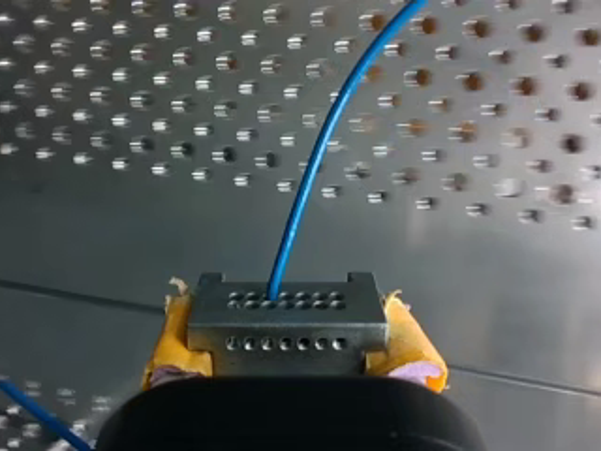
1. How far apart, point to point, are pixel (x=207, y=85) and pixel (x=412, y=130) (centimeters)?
About 9.0 centimeters.
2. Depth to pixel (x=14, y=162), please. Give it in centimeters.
Somewhere near 27.3 centimeters.
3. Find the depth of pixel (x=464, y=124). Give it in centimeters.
Close to 23.1 centimeters.
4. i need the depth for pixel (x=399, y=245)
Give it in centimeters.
Depth: 24.4 centimeters.
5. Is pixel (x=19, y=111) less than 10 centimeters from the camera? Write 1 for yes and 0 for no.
0
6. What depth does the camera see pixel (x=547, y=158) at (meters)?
Roughly 0.228 meters.
